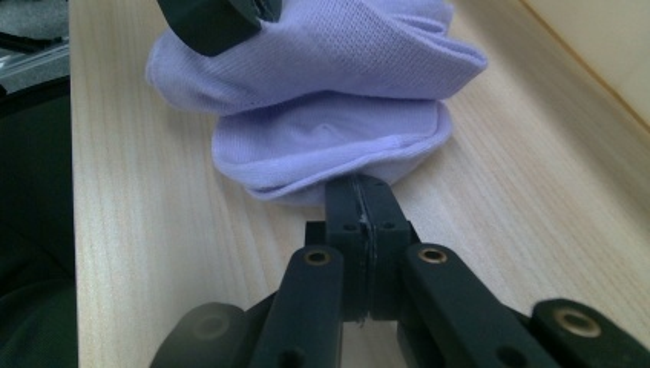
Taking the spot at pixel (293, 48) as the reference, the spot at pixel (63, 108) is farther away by 8.1 inches.
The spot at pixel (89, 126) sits 5.7 inches from the camera.
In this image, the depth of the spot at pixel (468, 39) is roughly 5.7 inches.
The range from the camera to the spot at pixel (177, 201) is 4.9 inches.
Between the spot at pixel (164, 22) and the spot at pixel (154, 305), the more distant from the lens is the spot at pixel (164, 22).
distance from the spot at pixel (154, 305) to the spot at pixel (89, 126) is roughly 3.4 inches
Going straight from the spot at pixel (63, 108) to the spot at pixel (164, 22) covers 7.6 inches.
